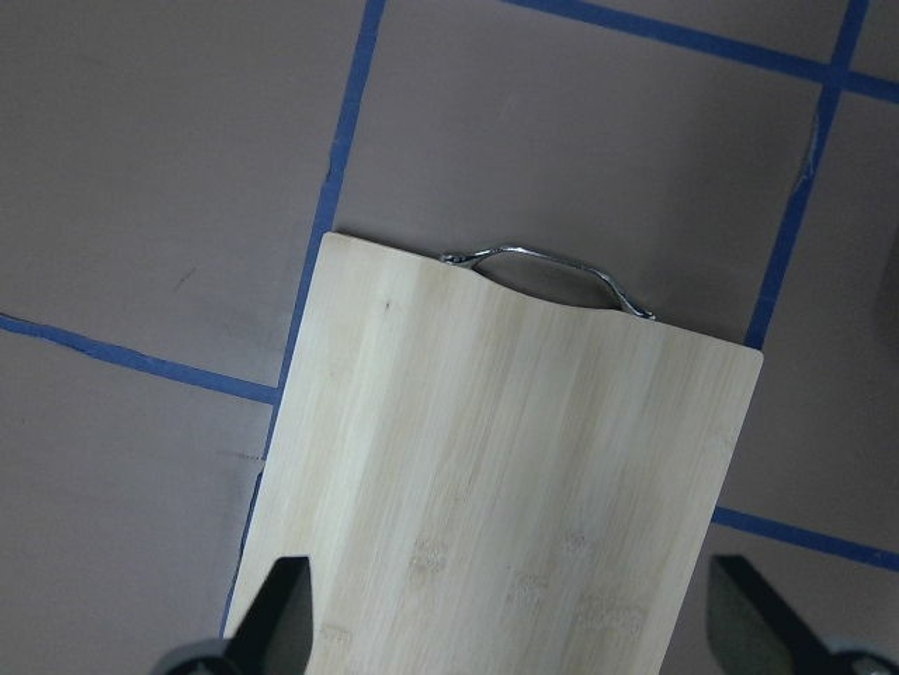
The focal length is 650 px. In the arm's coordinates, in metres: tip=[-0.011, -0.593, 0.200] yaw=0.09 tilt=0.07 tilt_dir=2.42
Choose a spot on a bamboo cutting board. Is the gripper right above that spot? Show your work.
Bamboo cutting board: pixel (497, 464)
Spot straight below the gripper: (495, 424)
Error right in the picture ≈ 0.001 m
Error up in the picture ≈ -0.022 m
Picture right, in the arm's axes = (cos(yaw), sin(yaw)) = (cos(0.09), sin(0.09)) = (0.996, 0.090)
Picture up, in the arm's axes = (-sin(yaw), cos(yaw)) = (-0.090, 0.996)
Move = error right × picture right + error up × picture up = 0.001 × (0.996, 0.090) + (-0.022) × (-0.090, 0.996) = (0.003, -0.022) m
Target = tip + move = (-0.011, -0.593) + (0.003, -0.022) = (-0.008, -0.615) m
Distance to move = √(0.003² + (-0.022)²) = 0.022 m
Lined up (within 0.02 m)? 0.022 ≥ 0.02, so no
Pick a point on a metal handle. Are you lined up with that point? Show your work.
Metal handle: pixel (454, 259)
Spot straight below the gripper: (495, 424)
Error right in the picture ≈ -0.020 m
Error up in the picture ≈ 0.088 m
Picture right, in the arm's axes = (cos(yaw), sin(yaw)) = (cos(0.09), sin(0.09)) = (0.996, 0.090)
Picture up, in the arm's axes = (-sin(yaw), cos(yaw)) = (-0.090, 0.996)
Move = error right × picture right + error up × picture up = -0.020 × (0.996, 0.090) + 0.088 × (-0.090, 0.996) = (-0.028, 0.086) m
Target = tip + move = (-0.011, -0.593) + (-0.028, 0.086) = (-0.039, -0.507) m
Distance to move = √((-0.028)² + 0.086²) = 0.090 m
Lined up (within 0.02 m)? 0.090 ≥ 0.02, so no
